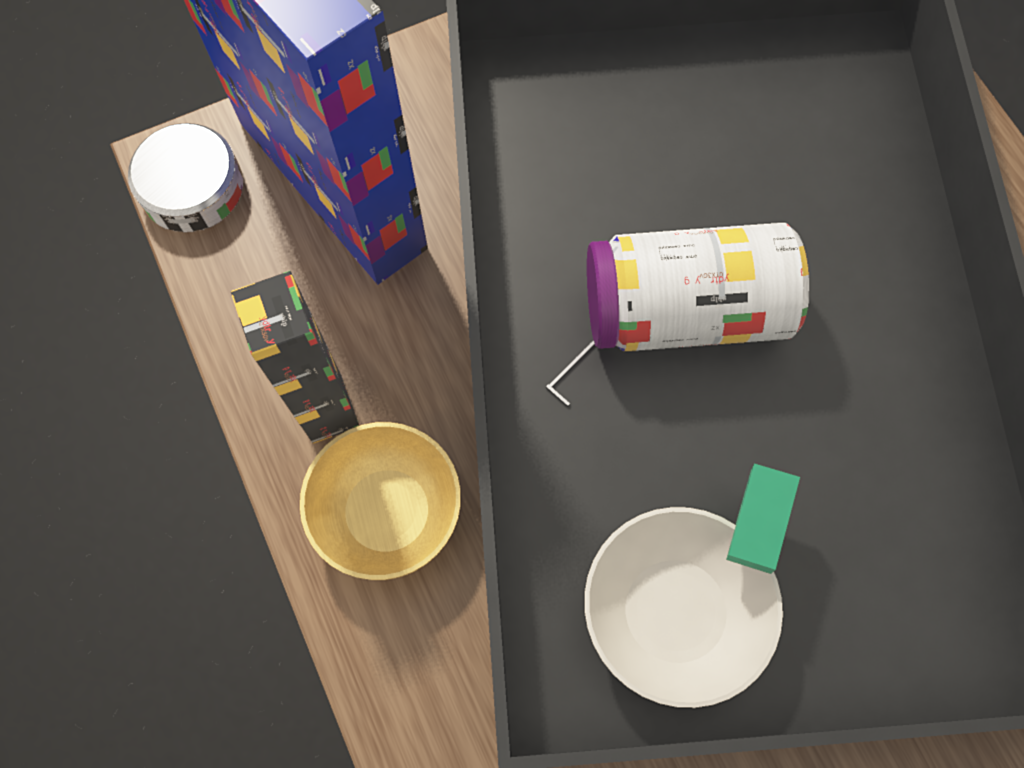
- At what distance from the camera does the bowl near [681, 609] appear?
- about 72.2 cm
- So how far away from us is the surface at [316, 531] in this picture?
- about 72.3 cm
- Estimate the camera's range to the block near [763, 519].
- about 68.5 cm
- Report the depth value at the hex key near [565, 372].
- about 78.3 cm
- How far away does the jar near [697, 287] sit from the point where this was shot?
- about 71.9 cm
